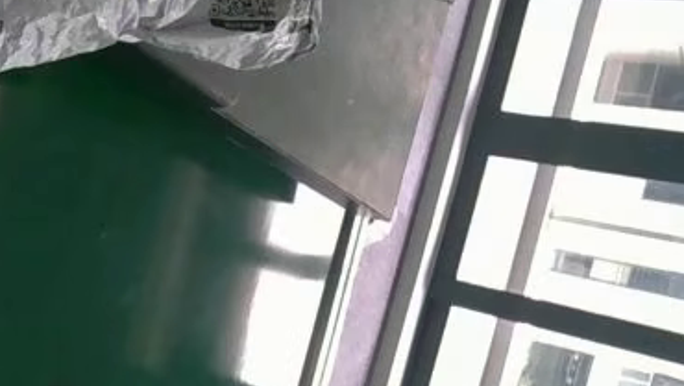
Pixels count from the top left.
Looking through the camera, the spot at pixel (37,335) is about 0.447 metres away.
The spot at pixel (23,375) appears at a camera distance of 0.441 metres.
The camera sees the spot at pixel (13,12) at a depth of 0.209 metres.
